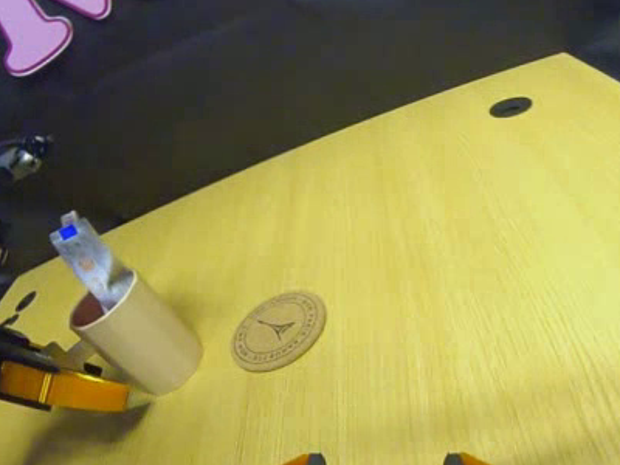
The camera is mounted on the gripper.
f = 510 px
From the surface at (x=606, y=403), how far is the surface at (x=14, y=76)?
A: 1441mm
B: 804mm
B

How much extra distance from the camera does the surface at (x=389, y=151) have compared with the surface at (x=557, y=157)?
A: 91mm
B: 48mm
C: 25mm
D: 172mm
D

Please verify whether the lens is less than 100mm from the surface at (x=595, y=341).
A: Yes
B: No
B

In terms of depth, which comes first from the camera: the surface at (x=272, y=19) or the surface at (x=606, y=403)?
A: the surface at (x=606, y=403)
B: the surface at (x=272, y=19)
A

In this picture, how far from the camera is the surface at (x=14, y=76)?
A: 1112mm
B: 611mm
B

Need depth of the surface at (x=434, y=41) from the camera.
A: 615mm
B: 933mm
A

